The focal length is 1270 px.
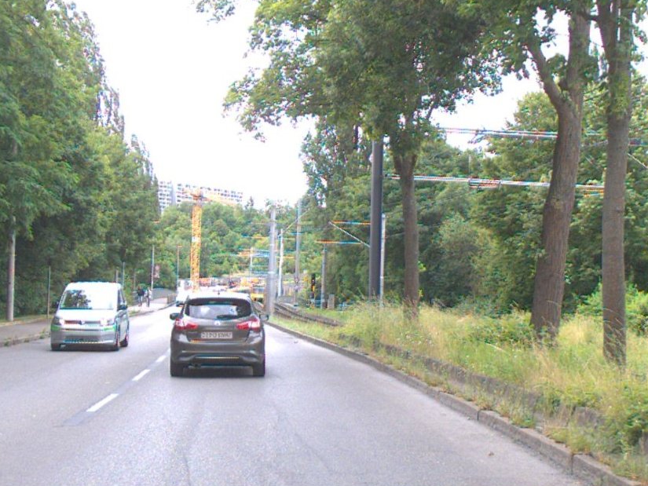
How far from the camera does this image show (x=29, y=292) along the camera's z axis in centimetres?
5745

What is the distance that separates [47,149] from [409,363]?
84.5 feet

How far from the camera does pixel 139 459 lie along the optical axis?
11.7m

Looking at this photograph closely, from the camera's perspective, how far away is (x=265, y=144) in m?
35.1

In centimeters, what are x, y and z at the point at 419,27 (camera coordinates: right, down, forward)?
(169, -362, 2247)

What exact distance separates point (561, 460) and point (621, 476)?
1.92 metres

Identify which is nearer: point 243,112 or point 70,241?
point 243,112

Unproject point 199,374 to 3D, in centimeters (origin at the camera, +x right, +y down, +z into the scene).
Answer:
(-238, 240, 2420)

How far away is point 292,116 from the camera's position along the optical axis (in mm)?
30981

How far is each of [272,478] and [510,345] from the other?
34.4 ft

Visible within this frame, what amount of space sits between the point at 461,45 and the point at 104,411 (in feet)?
35.5

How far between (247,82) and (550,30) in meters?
16.4

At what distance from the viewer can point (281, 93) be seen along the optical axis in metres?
35.7

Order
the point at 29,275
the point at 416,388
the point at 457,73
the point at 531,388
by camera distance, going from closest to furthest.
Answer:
the point at 531,388 → the point at 416,388 → the point at 457,73 → the point at 29,275

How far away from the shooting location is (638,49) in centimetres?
1740

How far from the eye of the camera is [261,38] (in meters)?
31.0

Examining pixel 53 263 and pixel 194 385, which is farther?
pixel 53 263

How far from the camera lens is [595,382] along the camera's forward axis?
44.6ft

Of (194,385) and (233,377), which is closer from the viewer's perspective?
(194,385)

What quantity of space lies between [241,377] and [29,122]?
2480cm

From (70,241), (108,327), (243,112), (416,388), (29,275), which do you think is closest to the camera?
(416,388)

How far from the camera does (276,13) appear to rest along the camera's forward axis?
1188 inches

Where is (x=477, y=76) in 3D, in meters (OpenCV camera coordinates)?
(3.01, -3.10, 25.03)
